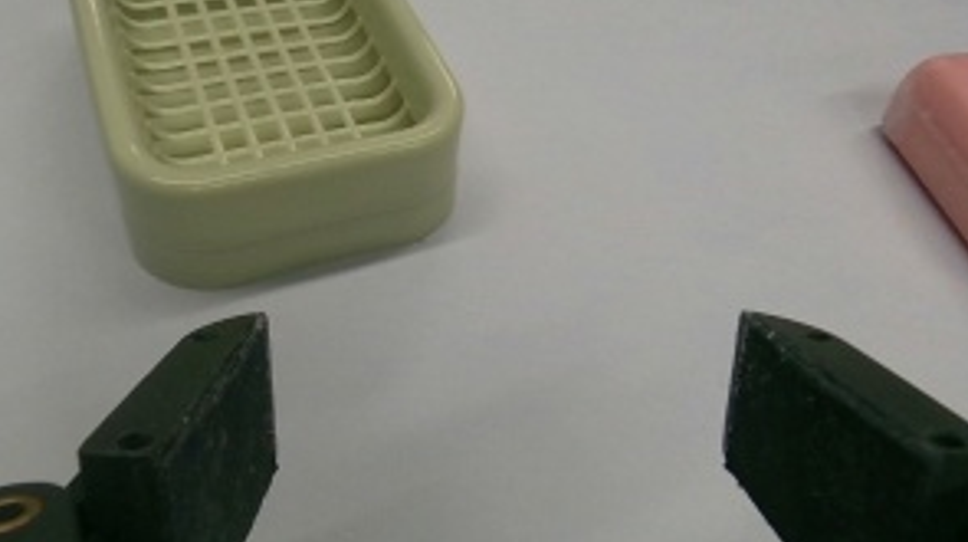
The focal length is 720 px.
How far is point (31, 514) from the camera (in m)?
0.066
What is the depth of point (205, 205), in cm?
15.6
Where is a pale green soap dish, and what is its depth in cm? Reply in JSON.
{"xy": [280, 96], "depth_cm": 19.3}
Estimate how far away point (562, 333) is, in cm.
17.8
